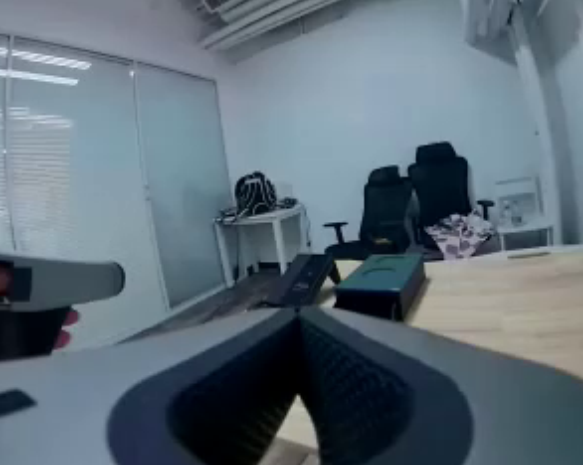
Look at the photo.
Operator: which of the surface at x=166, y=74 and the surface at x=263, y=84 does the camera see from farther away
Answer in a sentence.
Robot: That would be the surface at x=263, y=84.
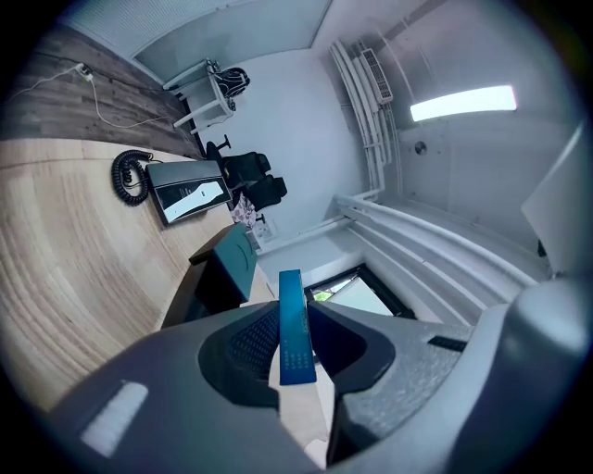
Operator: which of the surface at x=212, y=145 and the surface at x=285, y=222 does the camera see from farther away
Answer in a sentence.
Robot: That would be the surface at x=285, y=222.
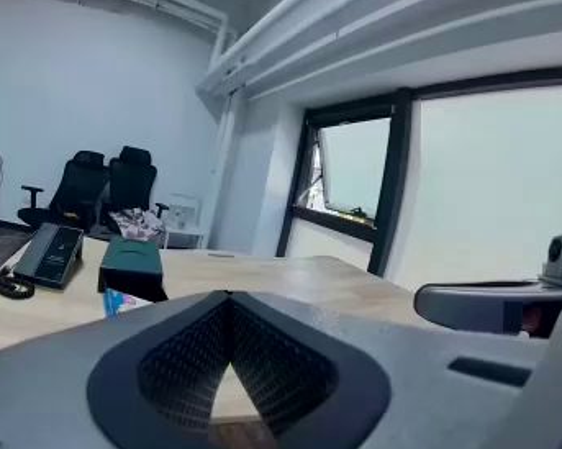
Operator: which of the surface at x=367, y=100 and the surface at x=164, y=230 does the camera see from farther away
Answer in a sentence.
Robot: That would be the surface at x=164, y=230.
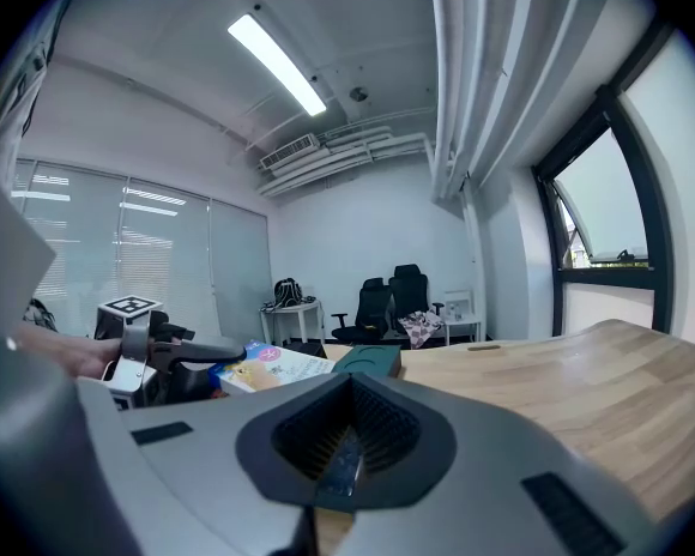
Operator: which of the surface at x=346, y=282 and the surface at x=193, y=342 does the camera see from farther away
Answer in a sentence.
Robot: That would be the surface at x=346, y=282.
